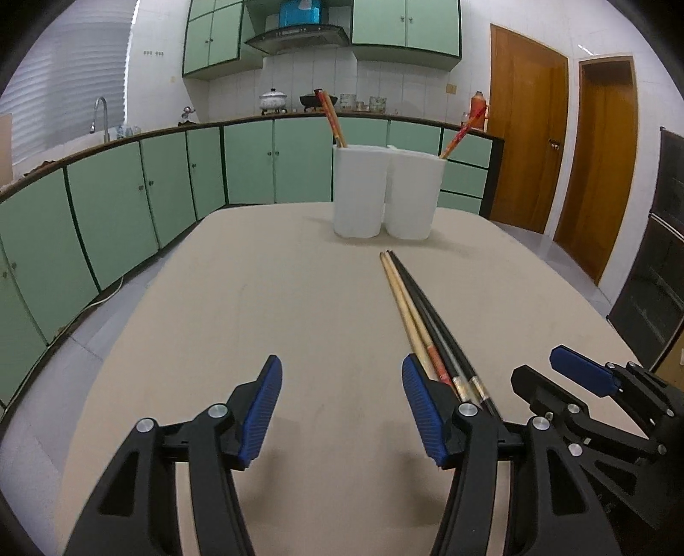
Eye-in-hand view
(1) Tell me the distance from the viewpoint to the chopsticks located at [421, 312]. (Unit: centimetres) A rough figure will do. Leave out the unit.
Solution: 22
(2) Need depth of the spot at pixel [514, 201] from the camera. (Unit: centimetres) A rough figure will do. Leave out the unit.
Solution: 203
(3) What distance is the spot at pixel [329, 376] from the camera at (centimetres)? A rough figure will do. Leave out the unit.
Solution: 17
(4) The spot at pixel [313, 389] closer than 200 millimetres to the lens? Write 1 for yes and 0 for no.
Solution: 1
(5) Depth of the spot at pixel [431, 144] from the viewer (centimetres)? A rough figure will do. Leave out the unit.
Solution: 150
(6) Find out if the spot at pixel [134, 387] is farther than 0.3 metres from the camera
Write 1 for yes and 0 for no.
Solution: 0
